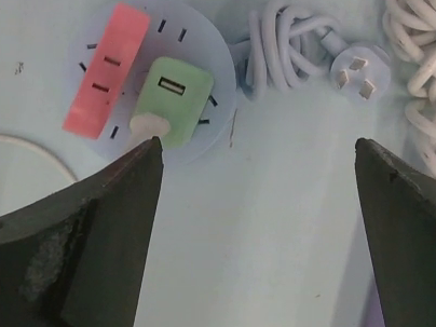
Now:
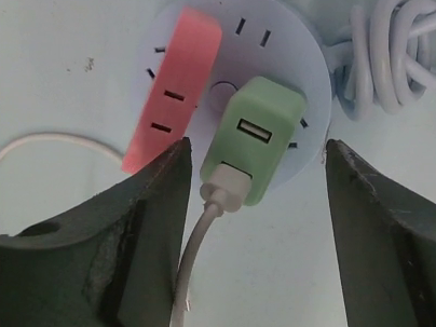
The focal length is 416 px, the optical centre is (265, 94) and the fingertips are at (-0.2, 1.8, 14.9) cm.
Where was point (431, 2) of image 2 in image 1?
[306, 10]
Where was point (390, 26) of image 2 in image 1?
[275, 24]
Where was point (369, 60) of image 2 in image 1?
[263, 51]
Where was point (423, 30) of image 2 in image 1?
[302, 30]
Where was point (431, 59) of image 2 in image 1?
[309, 54]
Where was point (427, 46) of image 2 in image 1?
[308, 46]
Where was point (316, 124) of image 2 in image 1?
[224, 104]
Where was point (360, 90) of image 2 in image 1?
[257, 73]
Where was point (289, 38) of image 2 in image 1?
[201, 36]
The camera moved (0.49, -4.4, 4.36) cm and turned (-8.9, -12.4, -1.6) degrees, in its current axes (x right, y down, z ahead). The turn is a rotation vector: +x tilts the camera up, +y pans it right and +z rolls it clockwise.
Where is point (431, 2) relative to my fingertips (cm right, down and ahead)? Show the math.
Same point in image 1: (306, 10)
Lens distortion: small
Without the rotation = (306, 10) rotated by (8.9, 12.4, 1.6) degrees = (408, -64)
Shift in y = -64 - 2 = -66 px
Pixels from centre = -64 - 94 = -158 px
Depth = (focal length × move down - pixels from centre × move ahead) / shift = (416 × (-4.4) - (-158) × 4.36) / (-66) = (-1830.4 - (-688.88)) / (-66) = -1141.52 / (-66) = 17.3 cm
Right of the camera = (x - centre x) × depth / focal length = (431 - 265) × 17.3 / 416 = 6.9 cm
Down from the camera = (y - centre y) × depth / focal length = (2 - 94) × 17.3 / 416 = -3.8 cm
Offset = (right, down, depth) - fingertips = (6.9, -3.8, 17.3) - (-0.2, 1.8, 14.9) = (7.1, -5.6, 2.4) cm
Between the fingers? no
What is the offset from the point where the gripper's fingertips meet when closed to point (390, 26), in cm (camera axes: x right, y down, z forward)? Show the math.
Same point in image 1: (275, 24)
Lens distortion: small
Without the rotation = (275, 24) rotated by (8.9, 12.4, 1.6) degrees = (373, -47)
Shift in y = -47 - 26 = -73 px
Pixels from centre = -47 - 94 = -141 px
Depth = (focal length × move down - pixels from centre × move ahead) / shift = (416 × (-4.4) - (-141) × 4.36) / (-73) = (-1830.4 - (-614.76)) / (-73) = -1215.64 / (-73) = 16.7 cm
Right of the camera = (x - centre x) × depth / focal length = (390 - 265) × 16.7 / 416 = 5.0 cm
Down from the camera = (y - centre y) × depth / focal length = (26 - 94) × 16.7 / 416 = -2.7 cm
Offset = (right, down, depth) - fingertips = (5.0, -2.7, 16.7) - (-0.2, 1.8, 14.9) = (5.2, -4.5, 1.8) cm
Between the fingers? no
